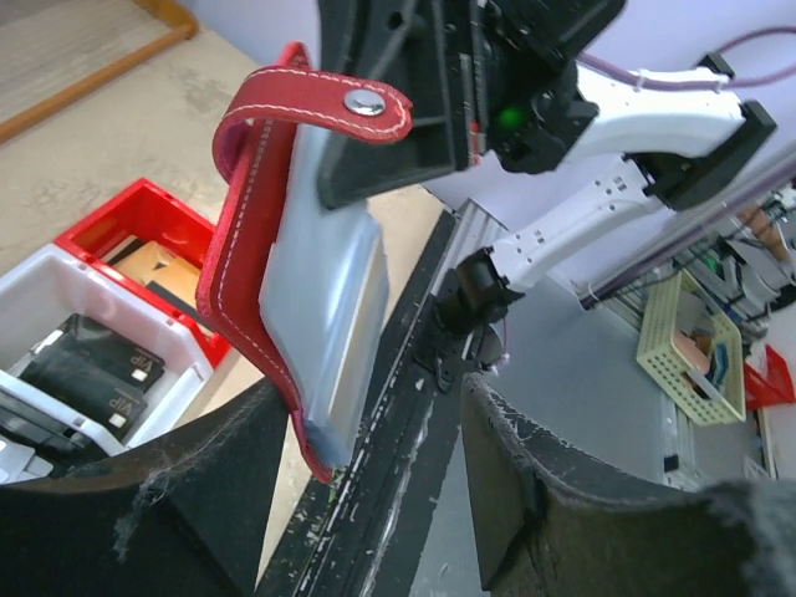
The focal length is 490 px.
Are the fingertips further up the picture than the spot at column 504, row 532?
Yes.

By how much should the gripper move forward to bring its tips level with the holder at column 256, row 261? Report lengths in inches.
Approx. 0.4 in.

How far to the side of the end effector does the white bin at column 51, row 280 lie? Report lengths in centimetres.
Left 31.4 cm.

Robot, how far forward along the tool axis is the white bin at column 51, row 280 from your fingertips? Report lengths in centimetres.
Approx. 23.2 cm.

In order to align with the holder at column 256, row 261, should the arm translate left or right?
Left.

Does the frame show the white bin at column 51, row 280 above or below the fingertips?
Above.

